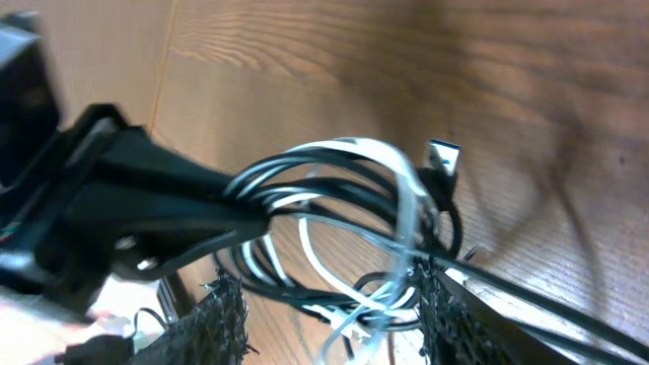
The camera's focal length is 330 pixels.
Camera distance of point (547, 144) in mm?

~175 mm

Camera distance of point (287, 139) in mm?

~363 mm

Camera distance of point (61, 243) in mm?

~129 mm

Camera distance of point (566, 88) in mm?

~170 mm

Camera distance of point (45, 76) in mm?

~121 mm

